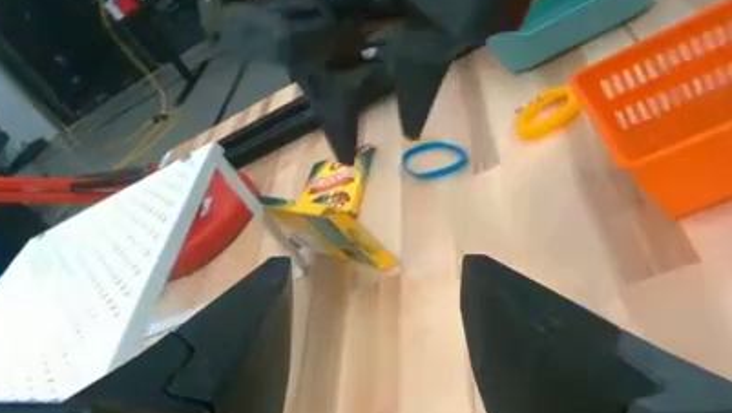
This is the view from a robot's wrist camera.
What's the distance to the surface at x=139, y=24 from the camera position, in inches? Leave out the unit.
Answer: 165.5
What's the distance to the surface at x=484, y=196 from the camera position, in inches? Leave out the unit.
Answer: 17.7
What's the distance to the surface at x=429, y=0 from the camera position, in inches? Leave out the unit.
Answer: 11.0
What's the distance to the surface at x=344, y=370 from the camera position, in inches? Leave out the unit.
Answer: 15.5
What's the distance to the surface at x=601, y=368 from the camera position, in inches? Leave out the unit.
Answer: 2.6
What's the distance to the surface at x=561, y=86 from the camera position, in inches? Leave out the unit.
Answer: 19.1
